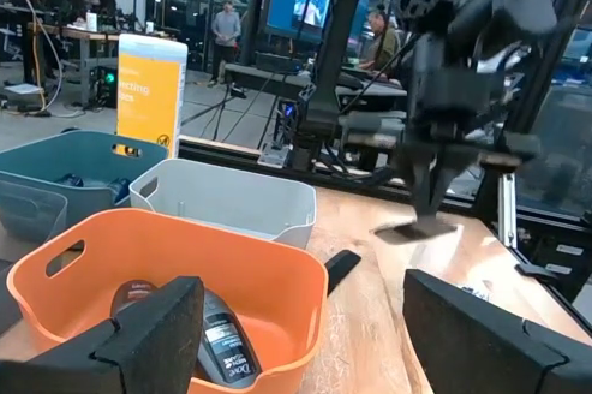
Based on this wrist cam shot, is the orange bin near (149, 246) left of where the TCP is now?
yes

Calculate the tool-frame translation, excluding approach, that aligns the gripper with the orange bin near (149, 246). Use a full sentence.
It's 11.8 centimetres to the left and 9.3 centimetres down in the gripper's frame.

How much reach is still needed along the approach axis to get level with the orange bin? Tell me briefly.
The orange bin: 22.8 centimetres.

